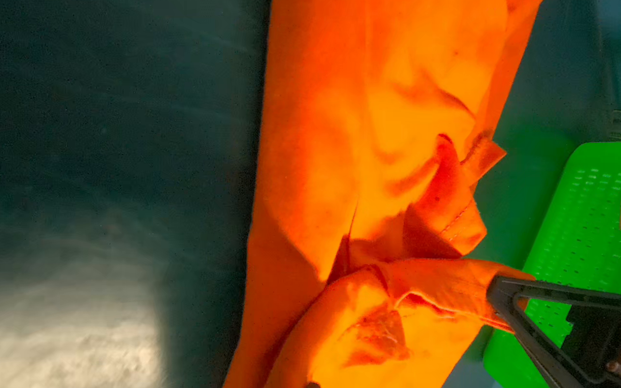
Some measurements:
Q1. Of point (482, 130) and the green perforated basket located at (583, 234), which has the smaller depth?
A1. point (482, 130)

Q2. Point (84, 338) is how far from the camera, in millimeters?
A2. roughly 106 millimeters

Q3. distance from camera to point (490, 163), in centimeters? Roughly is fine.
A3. roughly 23 centimeters

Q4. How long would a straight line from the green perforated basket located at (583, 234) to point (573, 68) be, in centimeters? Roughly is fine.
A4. roughly 17 centimeters

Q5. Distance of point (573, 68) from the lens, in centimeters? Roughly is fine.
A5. roughly 33 centimeters

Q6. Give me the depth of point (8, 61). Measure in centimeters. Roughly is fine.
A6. roughly 7 centimeters

